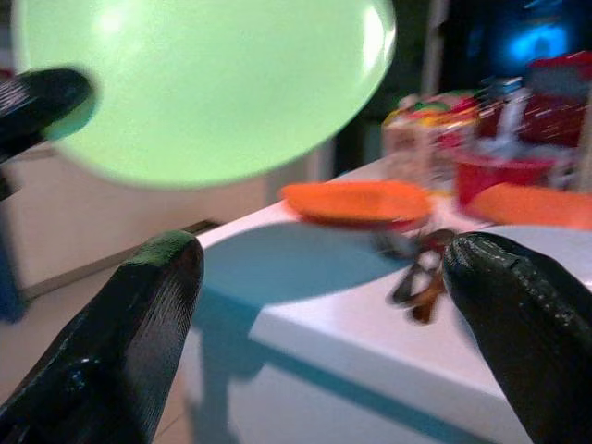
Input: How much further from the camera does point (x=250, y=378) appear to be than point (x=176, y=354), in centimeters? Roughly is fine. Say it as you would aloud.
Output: Twenty-seven centimetres.
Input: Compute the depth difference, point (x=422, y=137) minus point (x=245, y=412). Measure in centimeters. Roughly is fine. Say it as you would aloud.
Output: Twenty-one centimetres.
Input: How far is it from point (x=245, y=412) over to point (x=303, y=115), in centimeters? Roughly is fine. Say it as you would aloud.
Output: Thirty-one centimetres.
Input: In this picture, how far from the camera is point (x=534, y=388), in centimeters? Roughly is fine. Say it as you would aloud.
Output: Seven centimetres.
